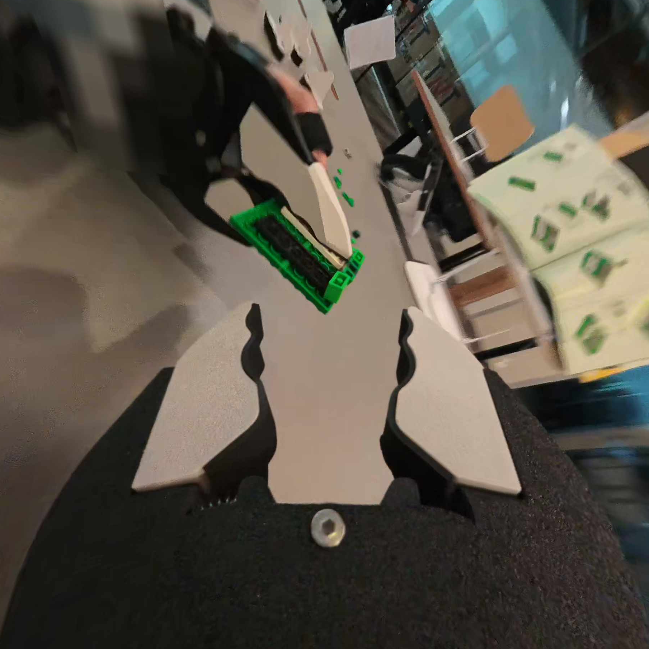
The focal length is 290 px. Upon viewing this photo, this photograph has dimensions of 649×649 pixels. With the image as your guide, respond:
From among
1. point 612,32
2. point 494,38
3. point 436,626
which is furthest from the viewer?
point 494,38

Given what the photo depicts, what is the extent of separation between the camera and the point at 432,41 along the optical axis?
13.216 feet

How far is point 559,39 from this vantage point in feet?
10.358

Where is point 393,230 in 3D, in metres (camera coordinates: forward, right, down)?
(0.572, 0.139, -0.185)

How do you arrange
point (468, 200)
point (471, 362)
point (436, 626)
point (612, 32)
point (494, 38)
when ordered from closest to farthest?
point (436, 626) < point (471, 362) < point (468, 200) < point (612, 32) < point (494, 38)

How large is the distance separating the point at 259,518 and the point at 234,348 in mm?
57

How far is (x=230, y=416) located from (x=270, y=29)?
2.346 ft

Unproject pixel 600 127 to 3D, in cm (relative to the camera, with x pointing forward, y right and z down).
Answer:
(301.5, 293.6, -208.5)

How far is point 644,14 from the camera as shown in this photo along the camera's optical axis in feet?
8.892

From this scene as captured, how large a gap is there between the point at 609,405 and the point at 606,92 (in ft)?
10.709

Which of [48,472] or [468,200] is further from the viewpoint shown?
[468,200]

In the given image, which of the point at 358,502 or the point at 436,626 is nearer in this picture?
the point at 436,626

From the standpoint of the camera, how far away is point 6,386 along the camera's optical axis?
0.442 ft

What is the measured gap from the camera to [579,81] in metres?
3.089

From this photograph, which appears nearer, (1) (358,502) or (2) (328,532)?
(2) (328,532)

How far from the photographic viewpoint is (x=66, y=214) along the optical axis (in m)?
0.176

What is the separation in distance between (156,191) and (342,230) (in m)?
0.155

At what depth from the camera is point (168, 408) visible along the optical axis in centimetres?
7.6

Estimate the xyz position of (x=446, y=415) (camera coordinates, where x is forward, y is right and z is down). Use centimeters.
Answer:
(7.3, 3.2, 2.3)

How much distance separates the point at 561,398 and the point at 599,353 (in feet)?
11.976

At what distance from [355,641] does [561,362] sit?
552 mm

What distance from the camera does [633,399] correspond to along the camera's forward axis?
282.2cm

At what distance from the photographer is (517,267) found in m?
0.469
